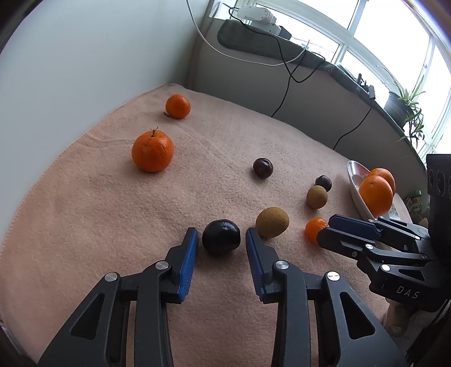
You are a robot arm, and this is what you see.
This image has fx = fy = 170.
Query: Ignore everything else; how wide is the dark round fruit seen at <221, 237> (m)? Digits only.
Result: 0.027
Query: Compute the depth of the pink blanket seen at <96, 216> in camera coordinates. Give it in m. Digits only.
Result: 0.106
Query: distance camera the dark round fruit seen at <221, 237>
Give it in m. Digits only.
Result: 0.108
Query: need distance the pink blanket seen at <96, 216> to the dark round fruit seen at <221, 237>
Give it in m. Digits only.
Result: 0.096
